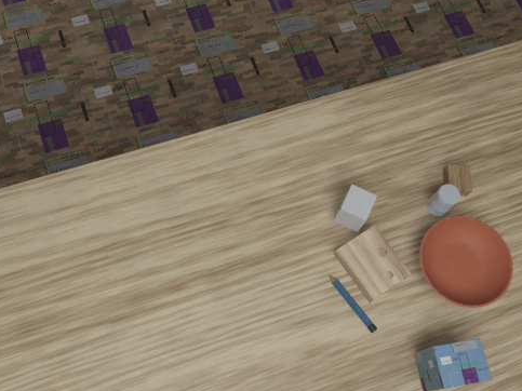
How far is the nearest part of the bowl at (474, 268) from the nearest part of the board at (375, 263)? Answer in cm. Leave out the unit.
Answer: 1.5
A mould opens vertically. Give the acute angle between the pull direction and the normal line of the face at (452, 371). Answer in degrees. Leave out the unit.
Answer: 0
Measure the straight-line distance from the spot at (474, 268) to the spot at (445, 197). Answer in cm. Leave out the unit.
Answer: 10.9
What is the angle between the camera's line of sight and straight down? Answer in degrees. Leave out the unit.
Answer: 23
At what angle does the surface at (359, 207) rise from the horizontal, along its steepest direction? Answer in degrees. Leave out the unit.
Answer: 0
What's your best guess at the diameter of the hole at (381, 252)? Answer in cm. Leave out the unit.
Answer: 1.3
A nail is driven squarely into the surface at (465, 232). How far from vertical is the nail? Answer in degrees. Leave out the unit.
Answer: 42
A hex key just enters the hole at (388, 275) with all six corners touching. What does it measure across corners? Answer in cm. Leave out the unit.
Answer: 1.3
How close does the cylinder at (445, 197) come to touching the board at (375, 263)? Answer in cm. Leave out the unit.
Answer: 8.9
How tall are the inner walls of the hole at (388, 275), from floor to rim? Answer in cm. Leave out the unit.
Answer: 0.5
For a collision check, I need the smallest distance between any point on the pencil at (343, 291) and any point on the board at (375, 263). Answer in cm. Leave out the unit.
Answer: 1.6
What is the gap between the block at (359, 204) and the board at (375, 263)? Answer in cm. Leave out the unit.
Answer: 0.7
